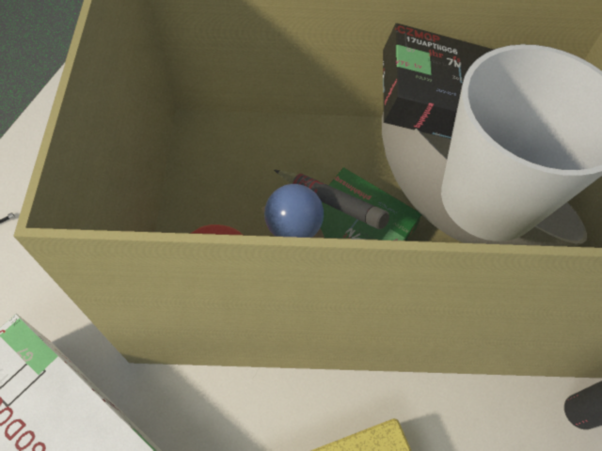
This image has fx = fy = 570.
[INFO] the ball at (293, 211) camera depth: 39.0 cm
[INFO] camera-to-marker at (340, 200) distance: 41.8 cm
[INFO] additional distance the surface at (265, 347) beyond the cup at (530, 124): 5.5 cm
[INFO] depth separation the surface at (389, 62) to the surface at (377, 130): 16.1 cm
[INFO] the surface at (87, 192) z distance from camera: 33.6 cm
[INFO] farther target (the surface at (479, 241), the surface at (245, 50)): the surface at (245, 50)
[INFO] the surface at (349, 76) depth estimate: 52.3 cm
